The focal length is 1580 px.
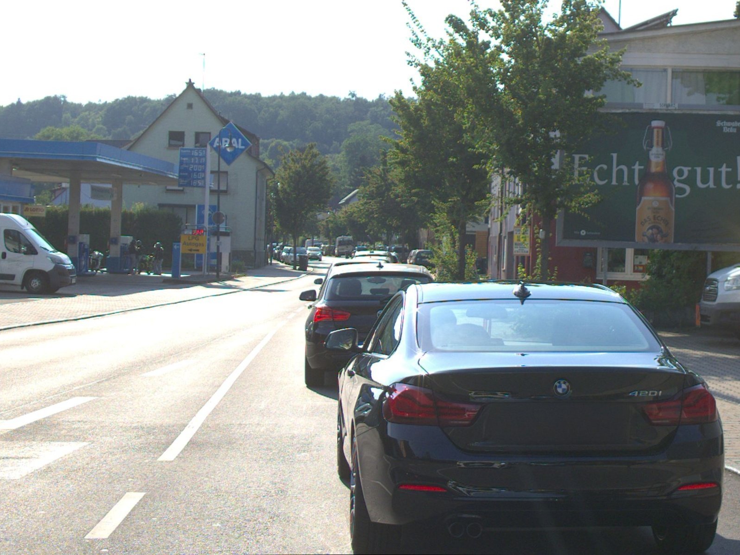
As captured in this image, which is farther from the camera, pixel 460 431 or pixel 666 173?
pixel 666 173

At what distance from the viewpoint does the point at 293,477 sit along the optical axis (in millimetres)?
10931

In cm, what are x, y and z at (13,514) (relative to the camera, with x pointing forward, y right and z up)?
(941, -212, -140)

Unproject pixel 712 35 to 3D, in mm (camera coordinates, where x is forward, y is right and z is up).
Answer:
(36801, 7940, 5571)

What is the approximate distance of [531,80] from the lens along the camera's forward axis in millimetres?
28139

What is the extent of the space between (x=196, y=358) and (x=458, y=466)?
16.4 metres

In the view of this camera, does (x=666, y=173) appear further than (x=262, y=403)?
Yes

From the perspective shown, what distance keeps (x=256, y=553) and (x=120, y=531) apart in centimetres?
95

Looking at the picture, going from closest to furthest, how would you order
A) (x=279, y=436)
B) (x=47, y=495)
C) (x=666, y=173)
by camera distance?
(x=47, y=495)
(x=279, y=436)
(x=666, y=173)

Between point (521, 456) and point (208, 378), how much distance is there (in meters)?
12.8

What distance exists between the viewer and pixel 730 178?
30880mm

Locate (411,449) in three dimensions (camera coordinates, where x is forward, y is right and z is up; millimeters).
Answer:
(6918, 180, -747)

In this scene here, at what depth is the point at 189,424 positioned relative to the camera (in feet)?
47.0

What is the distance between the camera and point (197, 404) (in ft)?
53.5

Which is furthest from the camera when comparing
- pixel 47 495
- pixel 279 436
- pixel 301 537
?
pixel 279 436

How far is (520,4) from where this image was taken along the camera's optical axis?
1172 inches

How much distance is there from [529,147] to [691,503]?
74.3 ft

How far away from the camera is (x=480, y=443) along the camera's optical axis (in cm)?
687

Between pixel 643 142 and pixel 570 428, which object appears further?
pixel 643 142

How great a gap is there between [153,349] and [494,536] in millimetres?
18978

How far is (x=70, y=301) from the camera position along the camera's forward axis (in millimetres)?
43065

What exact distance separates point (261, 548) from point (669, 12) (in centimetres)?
3311

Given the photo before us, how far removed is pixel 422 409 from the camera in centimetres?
702
